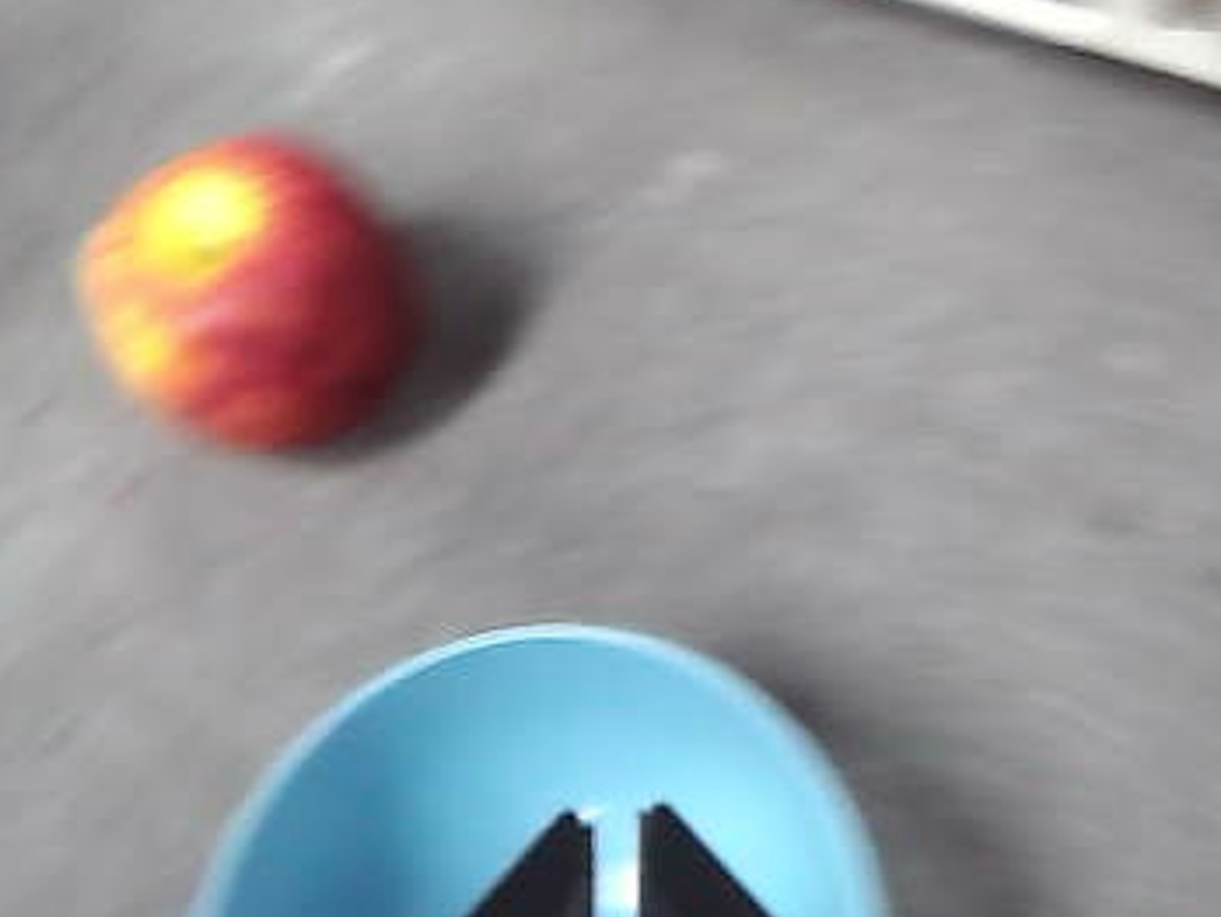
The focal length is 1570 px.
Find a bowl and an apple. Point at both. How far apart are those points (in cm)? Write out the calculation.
Bowl: at (407, 834), depth: about 31.4 cm
Apple: at (239, 288), depth: about 35.2 cm
Offset in the image plane: about 12.1 cm
Depth offset = 35.2 - 31.4 = 3.8 cm
Distance = sqrt(offset in the image plane^2 + depth offset^2) = sqrt(12.1^2 + 3.8^2) = 12.7 cm
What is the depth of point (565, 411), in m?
0.386
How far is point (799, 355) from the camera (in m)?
0.376
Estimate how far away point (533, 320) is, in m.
0.403
